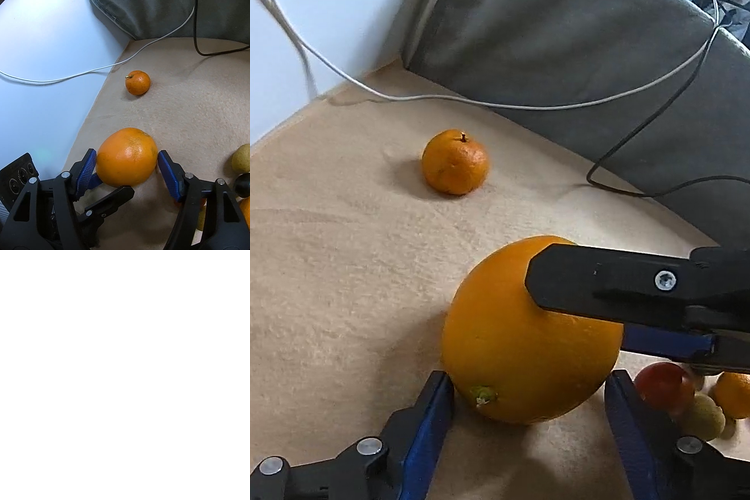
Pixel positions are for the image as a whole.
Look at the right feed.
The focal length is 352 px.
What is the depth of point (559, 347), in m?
0.093
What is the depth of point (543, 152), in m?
0.288
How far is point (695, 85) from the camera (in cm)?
25.3
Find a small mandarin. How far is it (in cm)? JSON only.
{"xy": [456, 162], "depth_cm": 18.2}
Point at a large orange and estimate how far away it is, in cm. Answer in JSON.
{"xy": [531, 331], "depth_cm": 9.2}
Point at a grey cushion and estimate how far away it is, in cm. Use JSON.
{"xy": [594, 35], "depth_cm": 23.9}
